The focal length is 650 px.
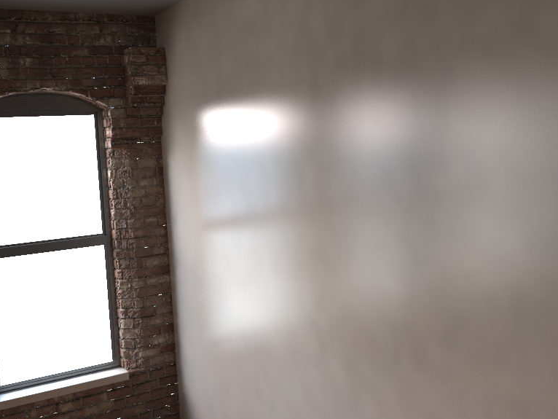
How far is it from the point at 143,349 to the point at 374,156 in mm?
2967

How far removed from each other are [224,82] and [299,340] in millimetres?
1630

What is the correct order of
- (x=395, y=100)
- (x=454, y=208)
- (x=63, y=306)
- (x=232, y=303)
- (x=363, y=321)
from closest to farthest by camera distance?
1. (x=454, y=208)
2. (x=395, y=100)
3. (x=363, y=321)
4. (x=232, y=303)
5. (x=63, y=306)

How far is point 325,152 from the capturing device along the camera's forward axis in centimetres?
313

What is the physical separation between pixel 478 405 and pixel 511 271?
0.56 meters

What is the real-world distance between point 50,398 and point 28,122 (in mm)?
2008

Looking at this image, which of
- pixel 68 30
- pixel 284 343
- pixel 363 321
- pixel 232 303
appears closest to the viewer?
pixel 363 321

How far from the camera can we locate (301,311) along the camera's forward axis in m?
3.47

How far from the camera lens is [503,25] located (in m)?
2.16

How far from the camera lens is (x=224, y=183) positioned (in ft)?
13.5

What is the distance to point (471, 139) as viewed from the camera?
233cm

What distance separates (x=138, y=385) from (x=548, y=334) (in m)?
3.60

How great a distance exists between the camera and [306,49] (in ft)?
10.4

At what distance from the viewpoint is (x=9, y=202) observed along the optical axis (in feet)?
15.2

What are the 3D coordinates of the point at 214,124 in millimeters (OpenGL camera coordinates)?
(-418, 548, -4154)

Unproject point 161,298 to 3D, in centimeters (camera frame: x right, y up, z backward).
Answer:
(-92, -70, -508)

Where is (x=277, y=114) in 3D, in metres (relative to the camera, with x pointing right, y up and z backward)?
(-0.01, 0.52, -3.47)

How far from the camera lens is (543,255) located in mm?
2132

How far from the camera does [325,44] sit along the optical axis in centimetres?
303

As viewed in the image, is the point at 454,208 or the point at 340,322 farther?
the point at 340,322

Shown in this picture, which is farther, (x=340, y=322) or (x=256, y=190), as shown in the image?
(x=256, y=190)

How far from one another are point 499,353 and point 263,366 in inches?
72.6

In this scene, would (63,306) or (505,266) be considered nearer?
(505,266)
